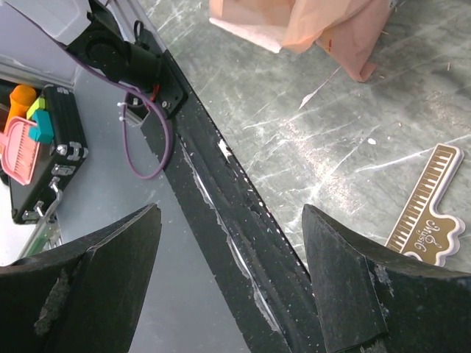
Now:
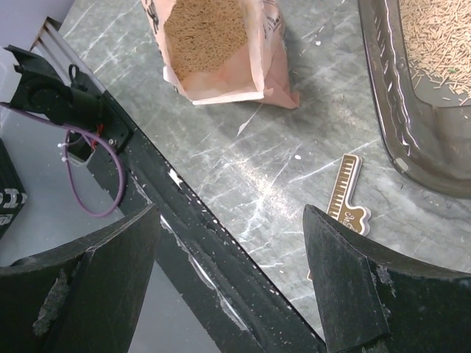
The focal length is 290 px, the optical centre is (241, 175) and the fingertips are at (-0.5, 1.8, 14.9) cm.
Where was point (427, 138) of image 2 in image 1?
out of view
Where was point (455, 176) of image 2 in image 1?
out of view
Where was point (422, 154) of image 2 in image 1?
out of view
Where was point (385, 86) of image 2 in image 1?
out of view
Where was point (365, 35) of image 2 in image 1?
out of view
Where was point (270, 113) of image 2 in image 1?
[344, 84]
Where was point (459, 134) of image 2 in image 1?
out of view
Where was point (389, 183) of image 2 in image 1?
out of view
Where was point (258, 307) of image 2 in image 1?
[296, 309]
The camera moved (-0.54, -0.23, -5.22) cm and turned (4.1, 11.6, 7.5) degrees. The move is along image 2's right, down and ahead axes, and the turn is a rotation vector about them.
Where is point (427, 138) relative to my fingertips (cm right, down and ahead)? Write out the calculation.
In image 1: out of view, so can't triangulate
Estimated depth ≈ 22.1 cm
Right of the camera ≈ 14.4 cm
Down from the camera ≈ -2.8 cm
Offset = (right, down, depth) − fingertips = (14.4, -2.8, 22.1) − (-0.5, 1.8, 14.9) = (14.9, -4.6, 7.2) cm
If I closed now, would that point be between the fingertips? no
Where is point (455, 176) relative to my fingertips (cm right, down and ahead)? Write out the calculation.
In image 1: out of view, so can't triangulate
Estimated depth ≈ 21.7 cm
Right of the camera ≈ 16.2 cm
Down from the camera ≈ 0.1 cm
Offset = (right, down, depth) − fingertips = (16.2, 0.1, 21.7) − (-0.5, 1.8, 14.9) = (16.7, -1.7, 6.8) cm
If I closed now, would that point be between the fingertips? no
